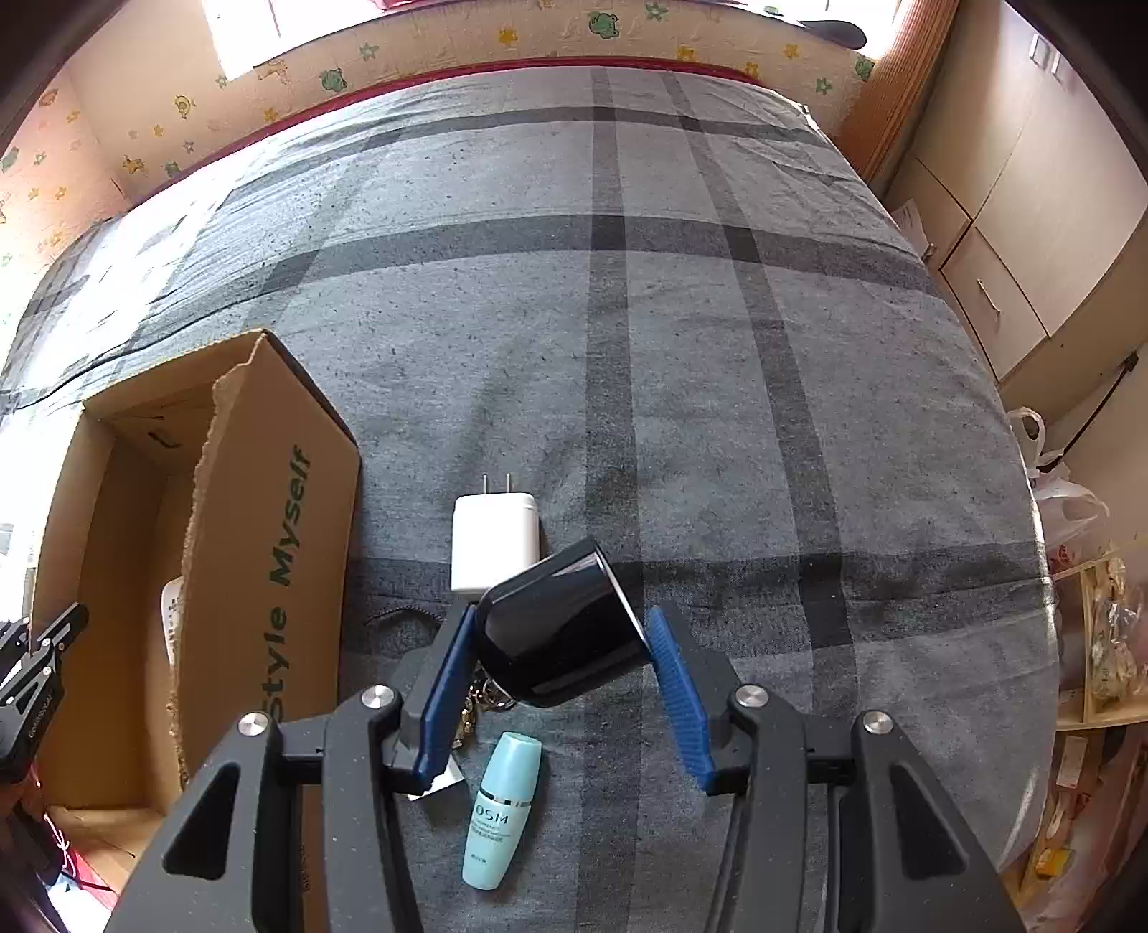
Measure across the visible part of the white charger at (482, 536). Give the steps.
True size ≈ 4.3 cm
Opposite edges: (452, 536), (538, 536)
Size in the image = 538 − 452 = 86 px
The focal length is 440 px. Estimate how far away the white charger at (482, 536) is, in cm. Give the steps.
Distance from the camera = focal length × true size ÷ size in the image = 440 × 4.3 ÷ 86 = 22.0 cm
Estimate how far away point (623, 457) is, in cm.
24.1
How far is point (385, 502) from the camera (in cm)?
24.0
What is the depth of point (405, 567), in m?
0.23
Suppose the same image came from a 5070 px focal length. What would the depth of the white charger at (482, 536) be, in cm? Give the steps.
Distance from the camera = focal length × true size ÷ size in the image = 5070 × 4.3 ÷ 86 = 253.5 cm
